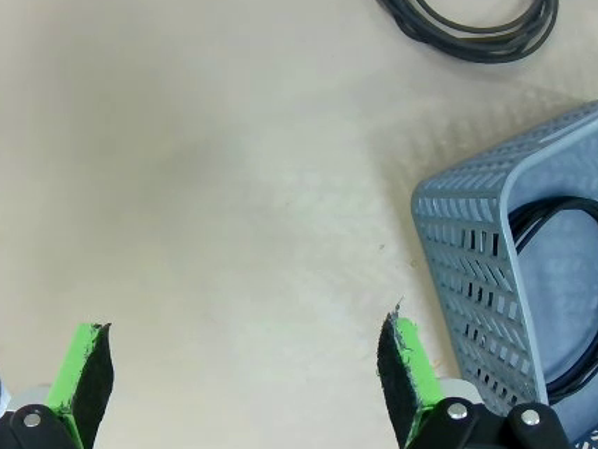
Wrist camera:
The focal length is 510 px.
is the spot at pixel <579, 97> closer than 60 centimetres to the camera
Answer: yes
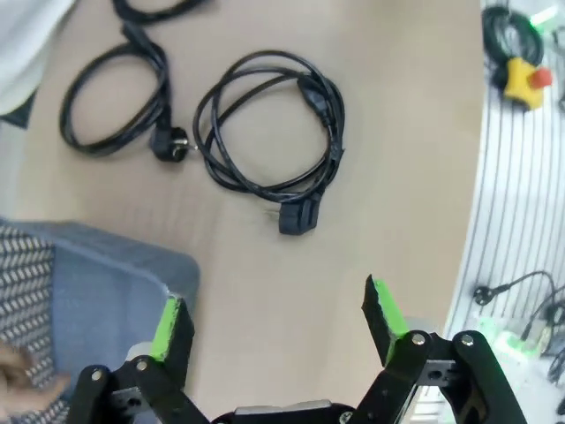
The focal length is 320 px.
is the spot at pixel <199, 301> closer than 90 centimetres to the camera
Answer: yes
